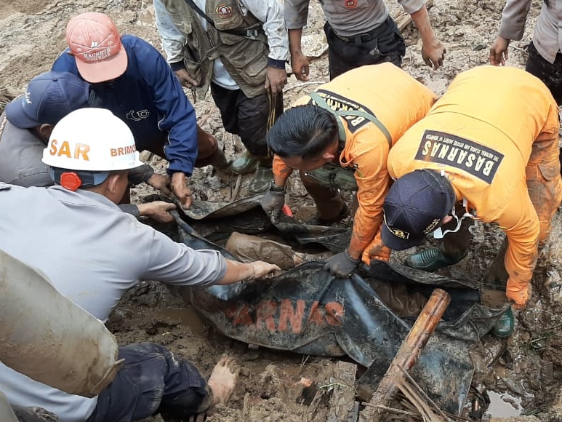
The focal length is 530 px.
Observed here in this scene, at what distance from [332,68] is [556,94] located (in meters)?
1.55

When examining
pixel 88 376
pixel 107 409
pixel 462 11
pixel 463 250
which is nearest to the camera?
pixel 88 376

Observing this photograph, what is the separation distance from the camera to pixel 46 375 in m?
1.33

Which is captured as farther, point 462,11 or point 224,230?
point 462,11

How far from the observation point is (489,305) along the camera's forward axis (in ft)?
9.57

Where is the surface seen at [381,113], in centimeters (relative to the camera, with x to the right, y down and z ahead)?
(51, -49, 270)

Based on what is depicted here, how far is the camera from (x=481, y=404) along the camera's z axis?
2.82 m

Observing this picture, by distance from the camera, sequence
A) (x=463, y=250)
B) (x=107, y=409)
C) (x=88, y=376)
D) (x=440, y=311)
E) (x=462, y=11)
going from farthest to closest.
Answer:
(x=462, y=11)
(x=463, y=250)
(x=440, y=311)
(x=107, y=409)
(x=88, y=376)

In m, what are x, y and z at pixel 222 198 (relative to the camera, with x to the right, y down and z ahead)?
(-0.49, -0.10, 4.38)

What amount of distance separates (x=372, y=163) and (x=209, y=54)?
1.63 meters

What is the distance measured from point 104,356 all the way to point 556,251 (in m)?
2.92

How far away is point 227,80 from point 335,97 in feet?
4.15

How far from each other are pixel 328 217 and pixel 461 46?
8.38 ft

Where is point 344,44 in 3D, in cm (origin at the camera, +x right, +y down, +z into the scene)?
(45, -118, 376)

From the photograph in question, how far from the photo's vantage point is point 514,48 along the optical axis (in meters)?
4.98

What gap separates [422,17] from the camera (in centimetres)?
354

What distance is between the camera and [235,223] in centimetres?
348

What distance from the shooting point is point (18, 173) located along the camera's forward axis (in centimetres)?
257

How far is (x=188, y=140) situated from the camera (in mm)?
3329

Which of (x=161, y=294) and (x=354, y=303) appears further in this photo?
(x=161, y=294)

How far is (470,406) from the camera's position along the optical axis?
110 inches

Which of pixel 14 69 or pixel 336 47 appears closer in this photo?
pixel 336 47

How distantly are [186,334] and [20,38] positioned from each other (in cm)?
458
